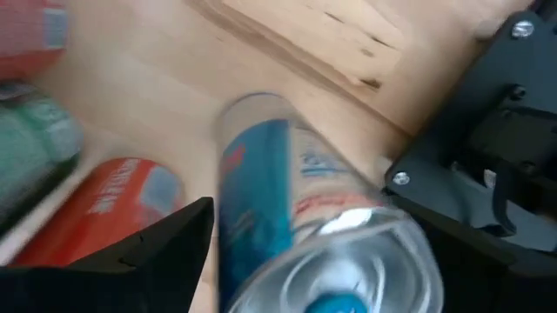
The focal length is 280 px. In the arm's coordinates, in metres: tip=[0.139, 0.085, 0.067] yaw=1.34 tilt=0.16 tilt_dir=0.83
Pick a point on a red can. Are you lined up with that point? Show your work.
Red can: pixel (126, 196)
Spot straight below the gripper: (275, 132)
Offset right in the image ≈ -0.080 m
Offset up in the image ≈ -0.014 m
Image right, in the arm's axes = (cos(yaw), sin(yaw)) = (cos(1.34), sin(1.34)) = (0.229, 0.973)
Image up, in the arm's axes = (-sin(yaw), cos(yaw)) = (-0.973, 0.229)
Move = offset right · image right + offset up · image up = -0.080 · (0.229, 0.973) + (-0.014) · (-0.973, 0.229) = (-0.005, -0.081) m
Goal = tip + move = (0.139, 0.085) + (-0.005, -0.081) = (0.134, 0.004) m
Distance to move = √((-0.005)² + (-0.081)²) = 0.081 m
Lined up (within 0.02 m)? 0.081 ≥ 0.02, so no
